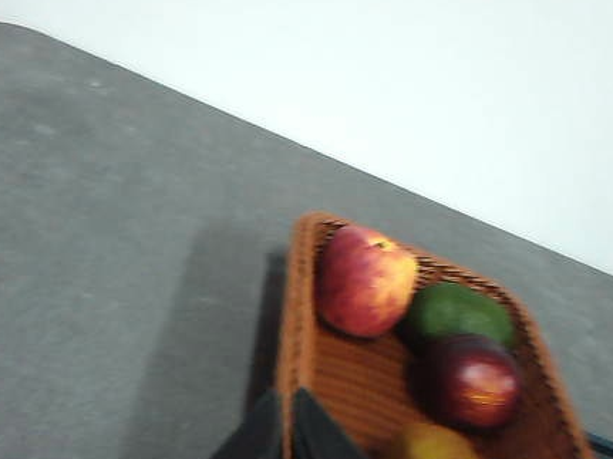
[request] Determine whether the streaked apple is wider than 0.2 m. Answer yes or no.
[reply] No
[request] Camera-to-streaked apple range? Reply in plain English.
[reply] It's roughly 0.423 m from the lens.
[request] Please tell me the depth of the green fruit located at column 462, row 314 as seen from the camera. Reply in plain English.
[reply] Estimated at 0.453 m.
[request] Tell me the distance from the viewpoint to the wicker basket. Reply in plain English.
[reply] The wicker basket sits about 0.350 m away.
